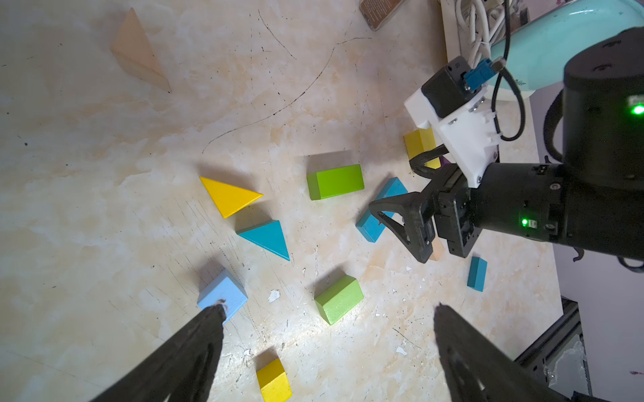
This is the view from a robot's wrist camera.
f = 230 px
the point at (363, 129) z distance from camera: 31.5 centimetres
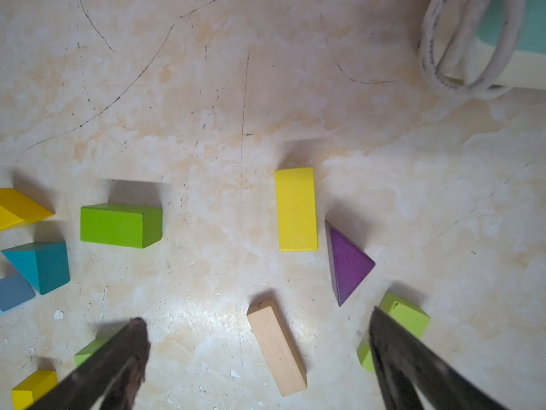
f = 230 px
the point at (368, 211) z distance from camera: 20.2 centimetres
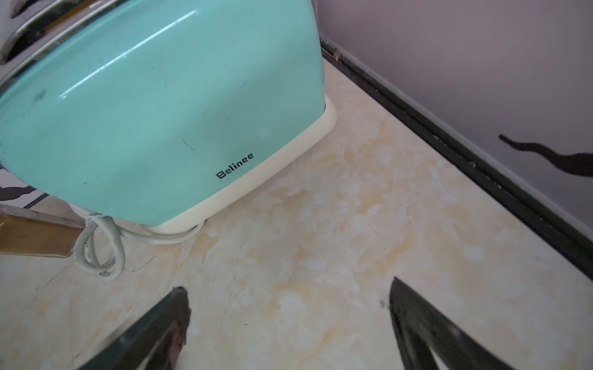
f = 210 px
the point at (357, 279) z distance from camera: 21.2 centimetres
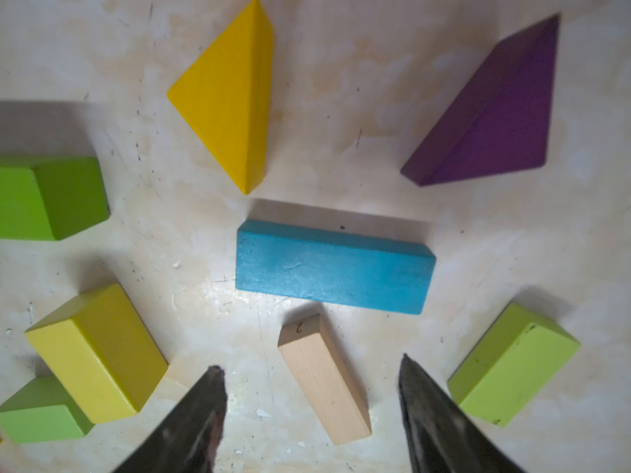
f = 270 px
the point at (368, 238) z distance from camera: 12.9 centimetres
